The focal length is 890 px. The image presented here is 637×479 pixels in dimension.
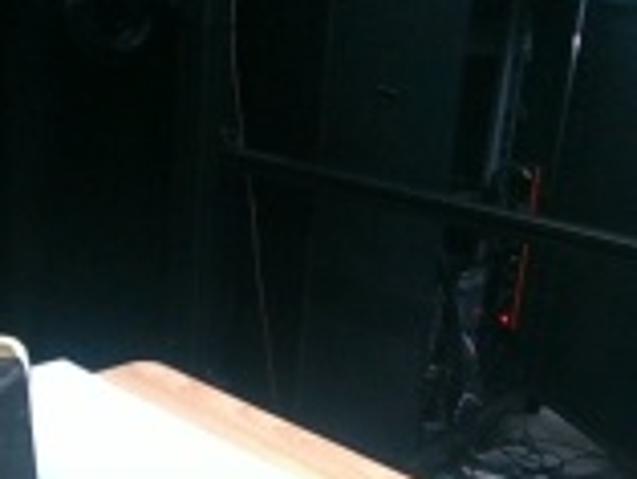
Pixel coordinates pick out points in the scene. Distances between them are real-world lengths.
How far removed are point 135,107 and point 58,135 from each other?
0.173 metres

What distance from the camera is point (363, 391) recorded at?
1953mm

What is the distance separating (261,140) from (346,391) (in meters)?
0.630

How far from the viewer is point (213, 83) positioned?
5.005 feet

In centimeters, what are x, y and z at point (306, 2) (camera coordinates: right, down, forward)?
(-2.1, -41.5, 161.3)

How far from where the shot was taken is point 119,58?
158.9 centimetres

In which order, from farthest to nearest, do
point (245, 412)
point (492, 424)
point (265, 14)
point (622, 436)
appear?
point (492, 424)
point (622, 436)
point (265, 14)
point (245, 412)

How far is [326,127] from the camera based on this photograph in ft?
6.283

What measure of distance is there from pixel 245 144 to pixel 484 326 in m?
0.905

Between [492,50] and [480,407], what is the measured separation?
880mm

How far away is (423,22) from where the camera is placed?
177.9cm

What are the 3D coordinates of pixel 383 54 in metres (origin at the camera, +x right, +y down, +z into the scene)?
(0.132, -0.368, 1.831)

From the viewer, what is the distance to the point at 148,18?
162.2cm

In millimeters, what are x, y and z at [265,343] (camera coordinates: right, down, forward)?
(-106, 212, 1778)

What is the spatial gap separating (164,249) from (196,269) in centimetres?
20.3

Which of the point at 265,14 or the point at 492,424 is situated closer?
the point at 265,14

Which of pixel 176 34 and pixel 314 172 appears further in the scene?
pixel 176 34

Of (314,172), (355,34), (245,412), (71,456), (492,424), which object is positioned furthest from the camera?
(492,424)

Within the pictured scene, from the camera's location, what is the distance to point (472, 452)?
7.256ft

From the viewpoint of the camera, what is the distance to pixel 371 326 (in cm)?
192.7

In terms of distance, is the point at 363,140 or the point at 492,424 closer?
the point at 363,140

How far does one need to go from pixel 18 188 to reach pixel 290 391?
2.299ft

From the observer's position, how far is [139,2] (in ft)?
5.258
